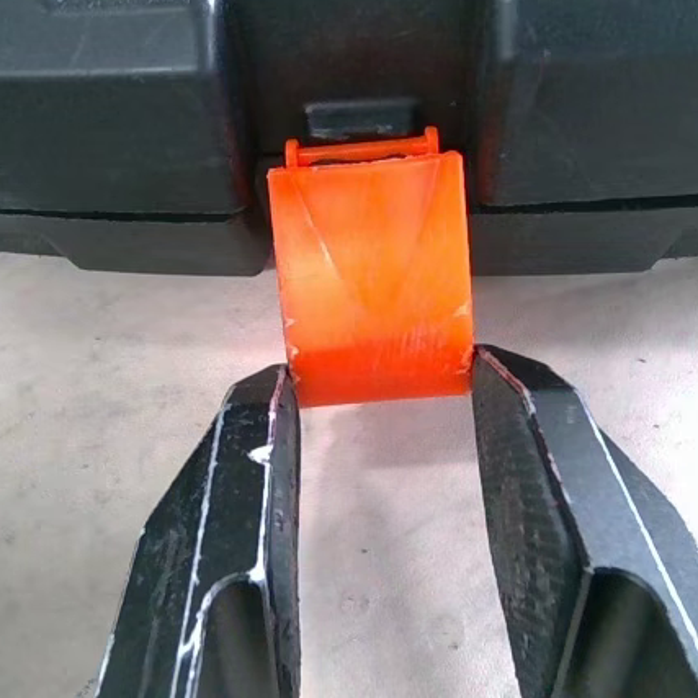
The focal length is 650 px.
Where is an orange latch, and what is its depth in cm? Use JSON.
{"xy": [368, 272], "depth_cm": 8.8}
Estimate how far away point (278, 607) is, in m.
0.064
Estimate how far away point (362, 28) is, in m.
0.081
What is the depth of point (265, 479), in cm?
6.8
